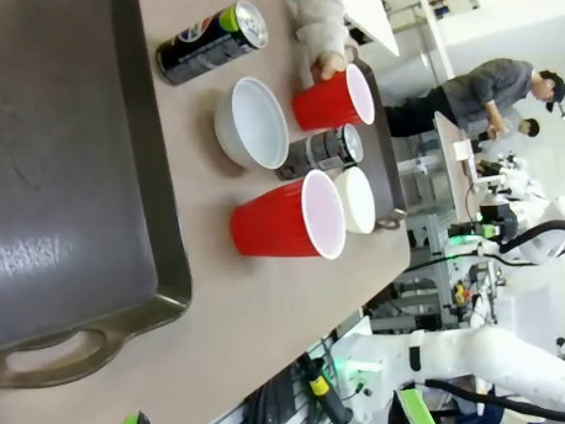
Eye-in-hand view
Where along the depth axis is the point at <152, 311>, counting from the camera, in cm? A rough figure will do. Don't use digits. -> thirty-eight centimetres
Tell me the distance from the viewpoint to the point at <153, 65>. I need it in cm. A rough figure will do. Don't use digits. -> forty-five centimetres
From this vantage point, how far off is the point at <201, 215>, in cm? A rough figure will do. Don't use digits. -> fifty centimetres
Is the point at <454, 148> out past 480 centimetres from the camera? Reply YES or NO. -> NO
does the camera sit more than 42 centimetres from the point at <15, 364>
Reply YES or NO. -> NO
